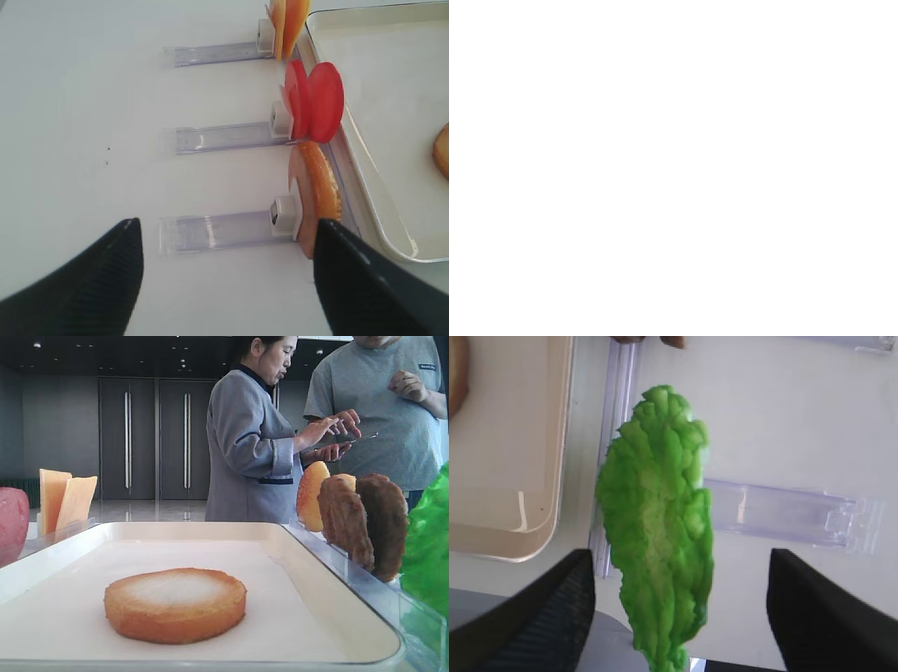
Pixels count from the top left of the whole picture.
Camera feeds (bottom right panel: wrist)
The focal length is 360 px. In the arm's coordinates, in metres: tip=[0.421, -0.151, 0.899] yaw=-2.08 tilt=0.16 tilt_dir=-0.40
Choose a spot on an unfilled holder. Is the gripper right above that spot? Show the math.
Unfilled holder: at (784, 514)
Where the gripper would land: (681, 568)
Gap right in the image ≈ 0.068 m
Gap up in the image ≈ -0.010 m (as if seen from straight overhead; perspective puts the point's pixel above the landing spot)
Image right, in the arm's axes = (cos(yaw), sin(yaw)) = (cos(-2.08), sin(-2.08)) = (-0.487, -0.873)
Image up, in the arm's axes = (-sin(yaw), cos(yaw)) = (0.873, -0.487)
Move = gap right × image right + gap up × image up = 0.068 × (-0.487, -0.873) + (-0.010) × (0.873, -0.487) = (-0.042, -0.054) m
Goal = tip + move = (0.421, -0.151) + (-0.042, -0.054) = (0.379, -0.205) m
Length of the move = √((-0.042)² + (-0.054)²) = 0.068 m
Lined up (within 0.02 m)? 0.068 ≥ 0.02, so no
